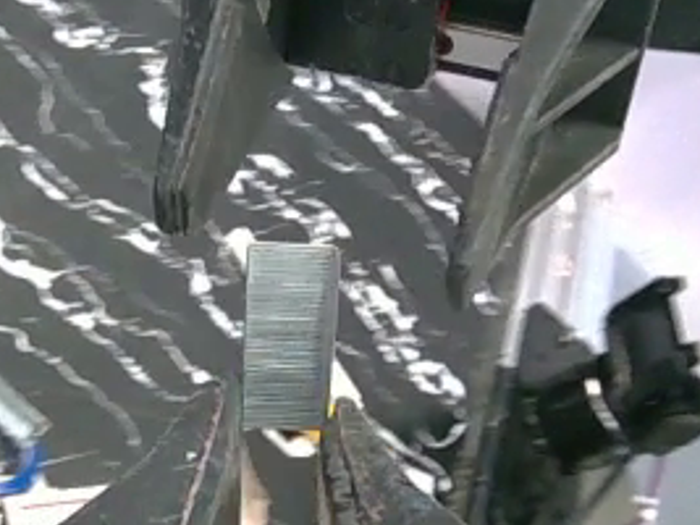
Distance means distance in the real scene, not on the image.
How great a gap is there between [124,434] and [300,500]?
10.6 cm

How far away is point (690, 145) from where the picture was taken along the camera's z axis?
876 millimetres

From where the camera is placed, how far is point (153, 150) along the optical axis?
1.923ft

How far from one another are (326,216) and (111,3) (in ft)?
0.610

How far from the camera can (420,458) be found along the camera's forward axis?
0.616 m

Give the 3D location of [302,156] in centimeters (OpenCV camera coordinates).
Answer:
(-3.1, -6.9, 67.4)

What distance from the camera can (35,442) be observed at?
42.9cm

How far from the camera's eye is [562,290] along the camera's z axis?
0.806 m

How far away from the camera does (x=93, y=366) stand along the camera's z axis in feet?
1.608

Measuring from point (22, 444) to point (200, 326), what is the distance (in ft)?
0.474

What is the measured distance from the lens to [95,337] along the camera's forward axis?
0.500m

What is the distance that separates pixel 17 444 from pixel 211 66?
274 millimetres

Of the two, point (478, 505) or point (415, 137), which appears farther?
point (415, 137)

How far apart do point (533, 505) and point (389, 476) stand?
569 millimetres

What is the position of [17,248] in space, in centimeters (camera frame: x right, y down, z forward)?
(-16.2, -0.7, 49.3)

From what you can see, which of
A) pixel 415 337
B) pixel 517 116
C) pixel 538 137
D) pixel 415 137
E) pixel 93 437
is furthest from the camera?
pixel 415 137

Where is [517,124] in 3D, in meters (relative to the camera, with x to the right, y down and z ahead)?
(0.031, -0.025, 0.194)

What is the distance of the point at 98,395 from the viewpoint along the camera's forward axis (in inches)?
19.10

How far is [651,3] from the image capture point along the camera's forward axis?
225 millimetres

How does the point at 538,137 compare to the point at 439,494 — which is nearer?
the point at 538,137

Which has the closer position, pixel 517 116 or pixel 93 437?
pixel 517 116

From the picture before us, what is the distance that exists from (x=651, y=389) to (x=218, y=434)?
0.516m

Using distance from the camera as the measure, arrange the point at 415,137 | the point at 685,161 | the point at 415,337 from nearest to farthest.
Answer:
the point at 415,337, the point at 415,137, the point at 685,161
